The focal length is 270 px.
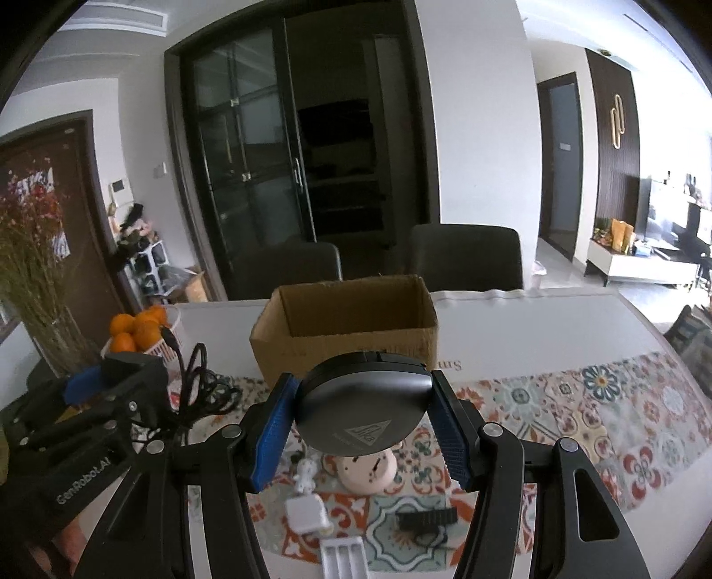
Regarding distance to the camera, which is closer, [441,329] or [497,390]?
[497,390]

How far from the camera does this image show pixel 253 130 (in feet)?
4.197

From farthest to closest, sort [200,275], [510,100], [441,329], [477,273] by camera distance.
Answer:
[200,275] > [510,100] > [477,273] > [441,329]

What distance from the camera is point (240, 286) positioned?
2.630 ft

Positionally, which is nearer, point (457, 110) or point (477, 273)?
point (477, 273)

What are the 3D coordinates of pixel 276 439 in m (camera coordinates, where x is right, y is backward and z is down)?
(-0.027, -0.078, 0.043)

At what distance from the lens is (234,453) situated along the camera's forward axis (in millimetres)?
62

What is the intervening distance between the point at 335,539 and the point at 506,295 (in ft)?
2.036

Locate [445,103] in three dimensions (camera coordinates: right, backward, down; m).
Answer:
(0.415, -1.021, -0.988)

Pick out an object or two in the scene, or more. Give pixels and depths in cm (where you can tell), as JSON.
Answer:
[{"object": "round grey disc", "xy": [362, 409], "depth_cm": 9.5}, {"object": "white tray", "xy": [345, 557]}, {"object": "white plug", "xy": [305, 513], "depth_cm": 23.6}]

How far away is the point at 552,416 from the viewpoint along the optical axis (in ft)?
1.039

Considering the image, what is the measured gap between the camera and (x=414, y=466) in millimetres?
304

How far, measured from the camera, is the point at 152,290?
1.565 meters

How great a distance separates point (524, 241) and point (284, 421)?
1644 millimetres

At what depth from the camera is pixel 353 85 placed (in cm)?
119.7

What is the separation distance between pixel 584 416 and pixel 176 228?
2.157 metres

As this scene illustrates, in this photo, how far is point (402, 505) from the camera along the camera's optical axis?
0.258 metres

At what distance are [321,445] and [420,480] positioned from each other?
0.840 ft
